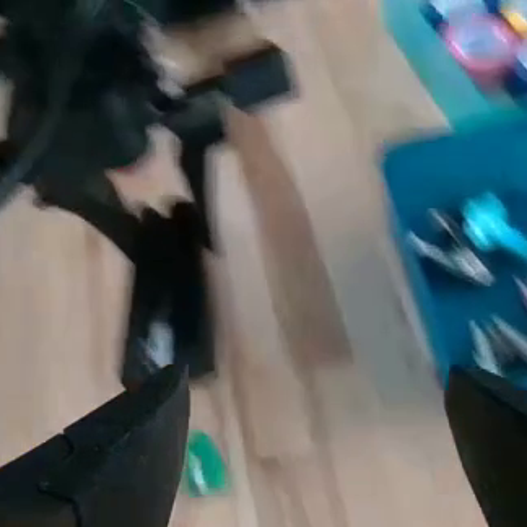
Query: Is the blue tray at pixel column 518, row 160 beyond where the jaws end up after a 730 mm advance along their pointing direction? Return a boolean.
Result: False
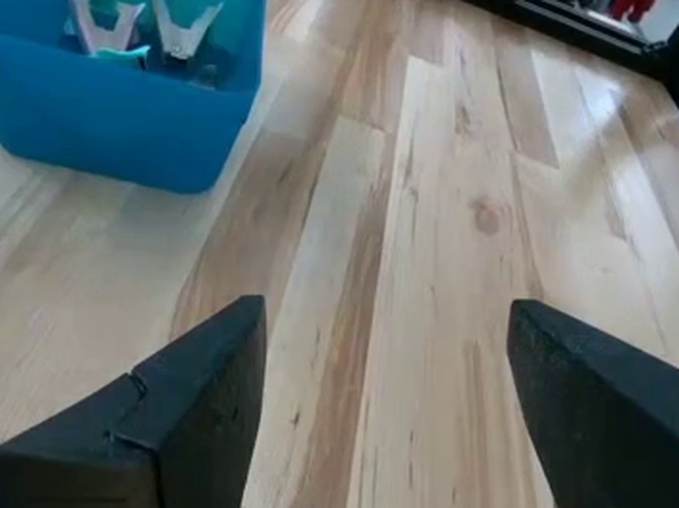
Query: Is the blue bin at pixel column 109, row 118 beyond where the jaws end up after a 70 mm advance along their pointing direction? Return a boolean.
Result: True
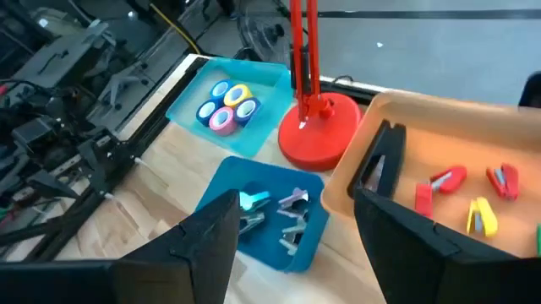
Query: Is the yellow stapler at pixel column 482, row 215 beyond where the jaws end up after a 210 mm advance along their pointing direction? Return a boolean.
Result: False
